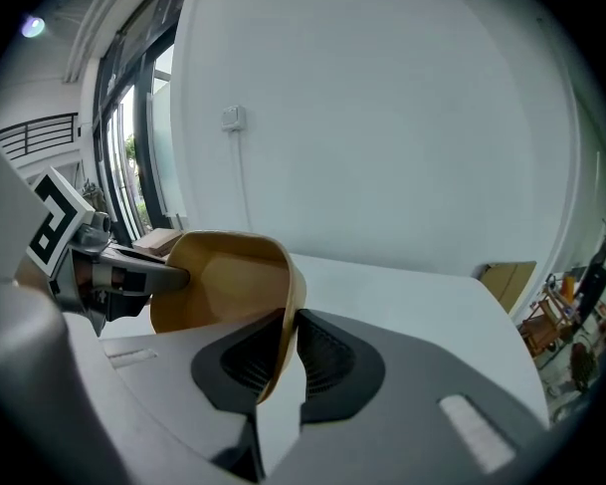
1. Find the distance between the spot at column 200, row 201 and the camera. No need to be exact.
Its depth is about 581 mm.
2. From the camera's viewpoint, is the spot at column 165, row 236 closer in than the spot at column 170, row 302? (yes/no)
No
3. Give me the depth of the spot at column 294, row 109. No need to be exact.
360 mm or so.
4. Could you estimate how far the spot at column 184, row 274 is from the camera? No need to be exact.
It's roughly 148 mm from the lens.
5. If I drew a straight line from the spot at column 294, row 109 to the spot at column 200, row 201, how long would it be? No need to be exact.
Just about 537 mm.
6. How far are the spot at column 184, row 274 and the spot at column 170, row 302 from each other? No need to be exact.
About 42 mm.
